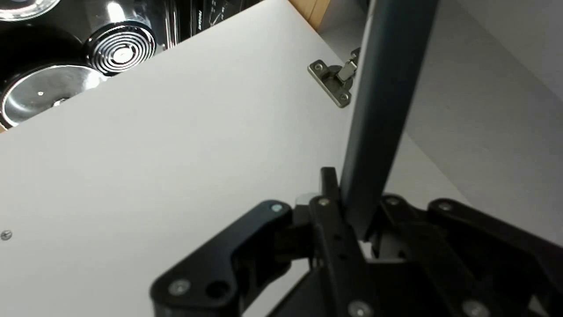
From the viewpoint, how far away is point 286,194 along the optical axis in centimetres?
32.1

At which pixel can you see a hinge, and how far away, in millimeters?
[332, 81], 364 millimeters

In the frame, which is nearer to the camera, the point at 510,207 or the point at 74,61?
the point at 510,207

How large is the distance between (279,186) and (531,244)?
0.773 feet

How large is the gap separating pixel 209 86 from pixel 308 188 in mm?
150

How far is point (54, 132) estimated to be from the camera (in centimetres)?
30.5

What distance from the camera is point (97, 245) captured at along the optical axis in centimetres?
28.3

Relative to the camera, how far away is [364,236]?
13.4 cm

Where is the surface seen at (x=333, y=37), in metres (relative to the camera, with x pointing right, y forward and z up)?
(0.061, 0.394, 0.149)

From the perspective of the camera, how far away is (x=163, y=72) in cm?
34.0

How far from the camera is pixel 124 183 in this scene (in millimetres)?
302

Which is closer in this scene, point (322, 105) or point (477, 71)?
point (322, 105)

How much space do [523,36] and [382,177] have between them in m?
0.512

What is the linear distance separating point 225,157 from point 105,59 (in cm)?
88.4

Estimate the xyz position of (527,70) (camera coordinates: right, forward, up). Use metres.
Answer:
(0.370, 0.490, 0.134)

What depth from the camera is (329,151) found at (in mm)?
341

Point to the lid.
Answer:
(387, 88)

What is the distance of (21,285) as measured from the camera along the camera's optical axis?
0.266 meters

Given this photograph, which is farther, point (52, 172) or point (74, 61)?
point (74, 61)
